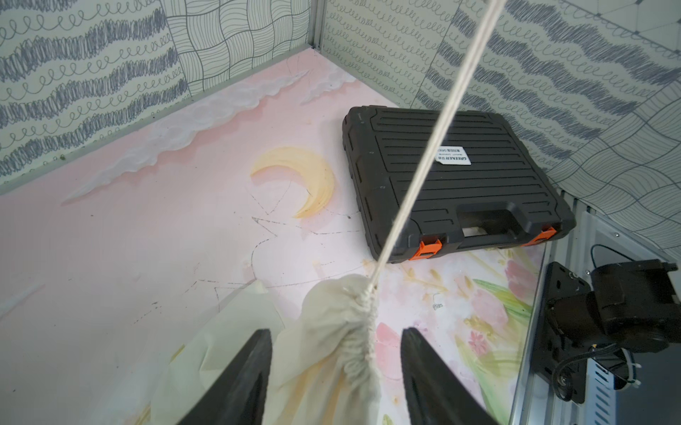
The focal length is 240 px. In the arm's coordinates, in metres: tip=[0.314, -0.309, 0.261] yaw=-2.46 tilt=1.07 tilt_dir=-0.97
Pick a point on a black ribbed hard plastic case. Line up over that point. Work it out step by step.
Black ribbed hard plastic case: at (493, 199)
Where the gripper would land: (309, 368)
Offset right in the image ≈ 0.287 m
Offset up in the image ≈ 0.218 m
Image right, in the arm's axes = (cos(yaw), sin(yaw)) = (cos(-2.46), sin(-2.46)) = (-0.777, -0.630)
Image up, in the arm's axes = (-sin(yaw), cos(yaw)) = (0.630, -0.777)
Move = offset right × image right + offset up × image up = 0.287 × (-0.777, -0.630) + 0.218 × (0.630, -0.777) = (-0.086, -0.350) m
Target = tip + move = (0.314, -0.309) + (-0.086, -0.350) = (0.228, -0.659) m
Length of the move = √((-0.086)² + (-0.350)²) = 0.360 m
Lined up already (within 0.02 m)? 0.360 ≥ 0.02, so no
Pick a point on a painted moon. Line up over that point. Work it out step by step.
Painted moon: at (296, 158)
Where the gripper would land: (309, 368)
Offset right in the image ≈ -0.044 m
Offset up in the image ≈ 0.320 m
Image right, in the arm's axes = (cos(yaw), sin(yaw)) = (cos(-2.46), sin(-2.46)) = (-0.777, -0.630)
Image up, in the arm's axes = (-sin(yaw), cos(yaw)) = (0.630, -0.777)
Move = offset right × image right + offset up × image up = -0.044 × (-0.777, -0.630) + 0.320 × (0.630, -0.777) = (0.236, -0.221) m
Target = tip + move = (0.314, -0.309) + (0.236, -0.221) = (0.550, -0.530) m
Length of the move = √(0.236² + (-0.221)²) = 0.323 m
Lined up already (within 0.02 m)? 0.323 ≥ 0.02, so no
